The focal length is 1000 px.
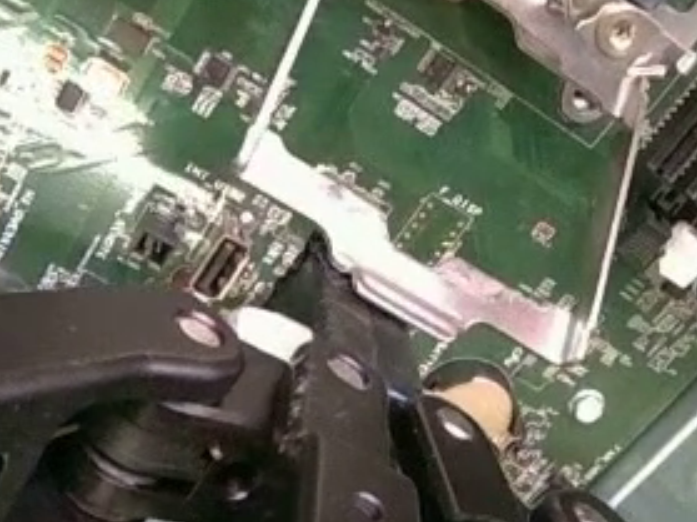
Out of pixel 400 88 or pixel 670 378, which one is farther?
pixel 670 378

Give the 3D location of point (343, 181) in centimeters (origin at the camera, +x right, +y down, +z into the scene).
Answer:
(-0.1, -1.5, 19.5)

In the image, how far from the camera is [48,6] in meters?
0.18

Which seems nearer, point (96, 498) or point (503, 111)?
point (96, 498)

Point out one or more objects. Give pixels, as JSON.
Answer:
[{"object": "thin dull-grey cpu cover", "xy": [433, 293]}]

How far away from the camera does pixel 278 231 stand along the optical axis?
19.8 centimetres

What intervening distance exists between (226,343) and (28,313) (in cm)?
2.7

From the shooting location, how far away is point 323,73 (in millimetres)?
185

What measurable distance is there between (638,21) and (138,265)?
103mm

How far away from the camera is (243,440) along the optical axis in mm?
115

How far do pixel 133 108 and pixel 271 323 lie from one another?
2.56 inches

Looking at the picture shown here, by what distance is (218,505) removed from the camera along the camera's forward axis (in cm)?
11.2

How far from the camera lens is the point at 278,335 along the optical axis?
0.451ft

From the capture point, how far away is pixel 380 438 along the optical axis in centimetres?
11.3

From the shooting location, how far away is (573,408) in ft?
0.73

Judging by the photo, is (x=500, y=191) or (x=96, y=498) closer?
(x=96, y=498)

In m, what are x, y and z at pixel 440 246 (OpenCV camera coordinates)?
(0.018, -0.003, 0.203)

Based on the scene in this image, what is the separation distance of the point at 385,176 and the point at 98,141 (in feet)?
0.18
